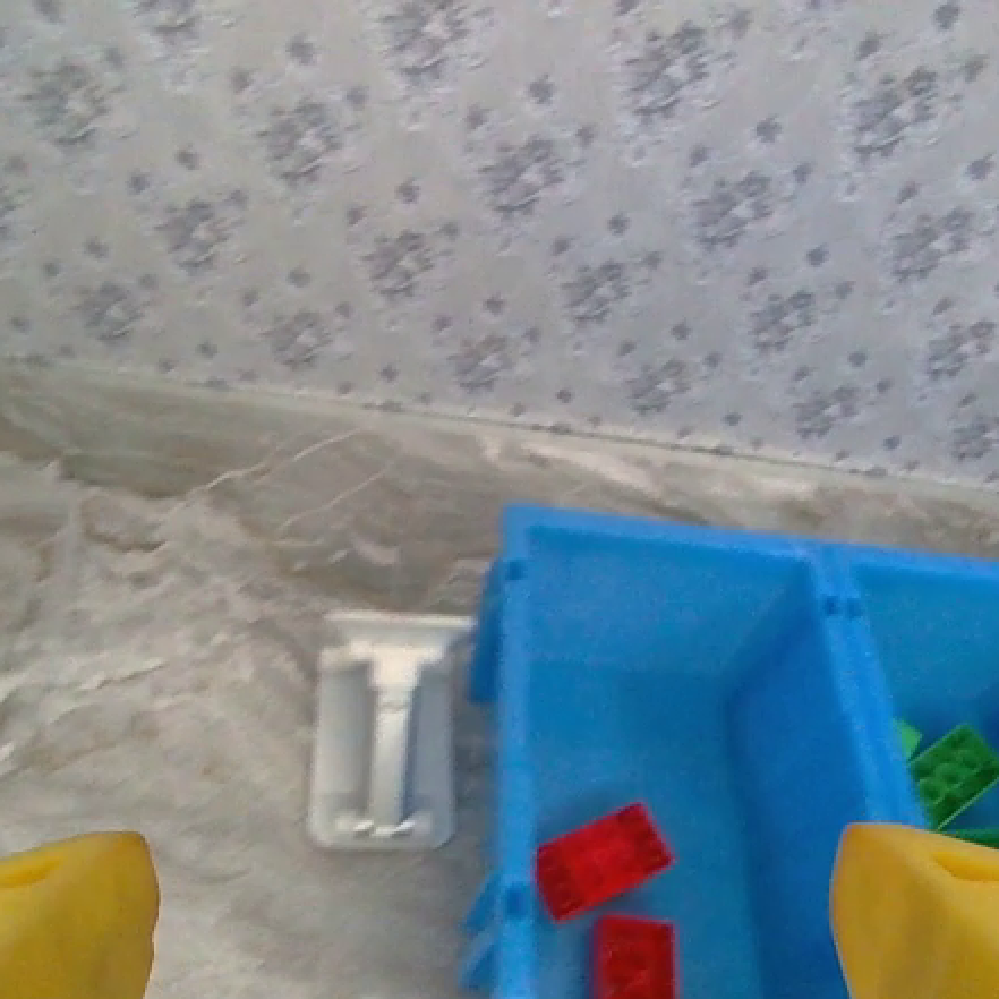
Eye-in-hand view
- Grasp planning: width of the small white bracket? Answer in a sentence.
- The width of the small white bracket is 3 in.
